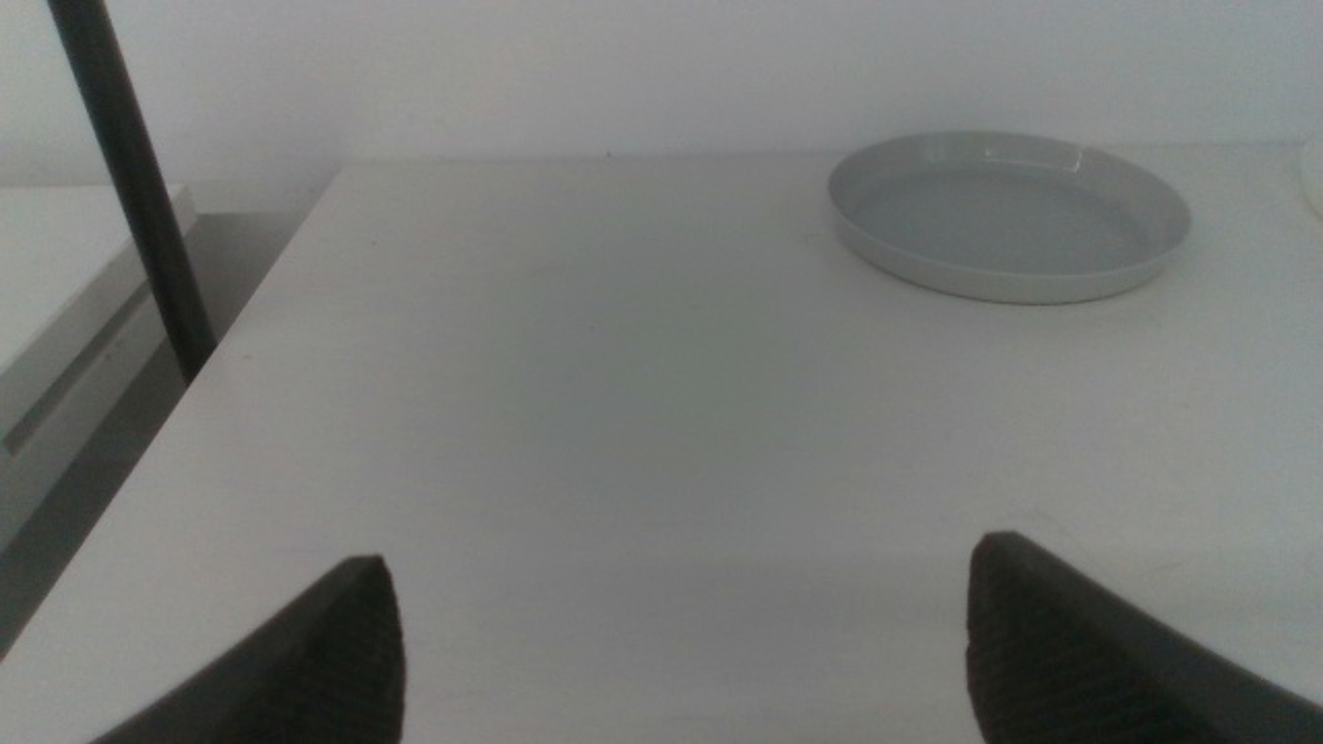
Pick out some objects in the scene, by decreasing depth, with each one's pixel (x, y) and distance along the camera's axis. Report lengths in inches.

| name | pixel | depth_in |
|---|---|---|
| gray round plate | [976, 215] | 21.3 |
| black pole | [96, 60] | 14.3 |

